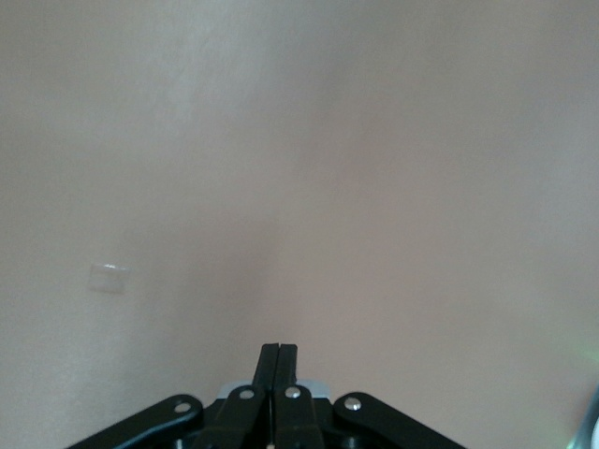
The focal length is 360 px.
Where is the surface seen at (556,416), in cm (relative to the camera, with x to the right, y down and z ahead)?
(34.1, 25.3, 48.4)

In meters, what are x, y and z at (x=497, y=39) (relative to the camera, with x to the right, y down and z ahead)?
(0.199, -0.193, 0.366)

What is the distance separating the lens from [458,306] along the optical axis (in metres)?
0.408

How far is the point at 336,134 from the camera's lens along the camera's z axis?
13.26 inches

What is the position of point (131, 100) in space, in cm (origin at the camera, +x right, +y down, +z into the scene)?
(-13.6, -10.2, 28.6)

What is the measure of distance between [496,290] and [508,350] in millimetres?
84

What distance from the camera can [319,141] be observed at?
13.13 inches

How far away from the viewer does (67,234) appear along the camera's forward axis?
0.289 m

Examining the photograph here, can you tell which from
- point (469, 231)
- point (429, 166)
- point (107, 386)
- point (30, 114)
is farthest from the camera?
point (469, 231)

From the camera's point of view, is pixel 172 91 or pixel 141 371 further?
pixel 141 371

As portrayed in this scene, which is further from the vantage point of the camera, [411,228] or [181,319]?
[411,228]

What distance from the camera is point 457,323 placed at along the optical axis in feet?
1.351

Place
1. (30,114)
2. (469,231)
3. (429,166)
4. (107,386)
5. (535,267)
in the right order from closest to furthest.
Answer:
(30,114) < (107,386) < (429,166) < (469,231) < (535,267)

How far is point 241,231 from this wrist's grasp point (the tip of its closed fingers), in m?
0.179

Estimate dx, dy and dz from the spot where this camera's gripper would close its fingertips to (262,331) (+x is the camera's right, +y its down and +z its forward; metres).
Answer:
(-0.028, 0.037, 0.184)

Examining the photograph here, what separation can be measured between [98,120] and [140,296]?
14.8 cm

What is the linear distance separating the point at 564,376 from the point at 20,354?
61.3cm

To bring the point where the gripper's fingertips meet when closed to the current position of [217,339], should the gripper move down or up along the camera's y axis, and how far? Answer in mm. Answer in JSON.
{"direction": "down", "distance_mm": 41}

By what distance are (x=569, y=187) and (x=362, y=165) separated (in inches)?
10.55

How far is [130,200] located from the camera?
0.978ft

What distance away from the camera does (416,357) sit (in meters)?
0.404

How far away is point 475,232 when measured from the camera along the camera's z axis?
1.307ft

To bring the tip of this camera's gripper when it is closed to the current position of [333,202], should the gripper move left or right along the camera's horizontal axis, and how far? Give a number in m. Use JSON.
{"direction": "right", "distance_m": 0.040}

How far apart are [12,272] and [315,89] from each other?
29.1 centimetres

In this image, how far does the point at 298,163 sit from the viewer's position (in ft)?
1.088

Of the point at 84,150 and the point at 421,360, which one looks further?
the point at 421,360

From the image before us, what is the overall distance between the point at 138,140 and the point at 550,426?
1.990 feet
